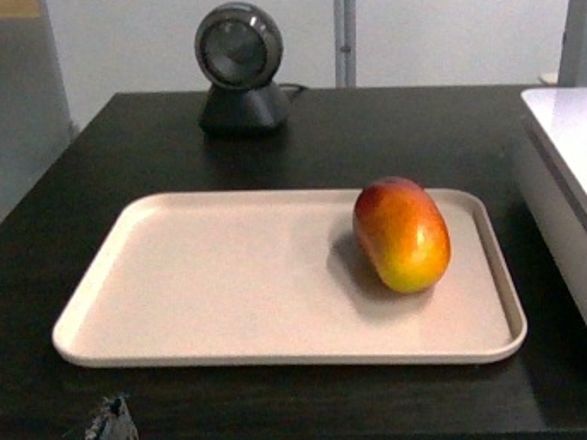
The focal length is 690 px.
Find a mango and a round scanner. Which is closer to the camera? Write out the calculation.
Mango: at (401, 237), depth ≈ 46.4 cm
Round scanner: at (240, 67), depth ≈ 72.7 cm
Comparison: 46.4 < 72.7
Closer: mango
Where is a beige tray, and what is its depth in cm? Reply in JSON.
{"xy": [211, 291], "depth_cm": 49.4}
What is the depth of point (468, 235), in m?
0.551
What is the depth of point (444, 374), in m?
0.417
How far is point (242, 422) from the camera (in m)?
0.390
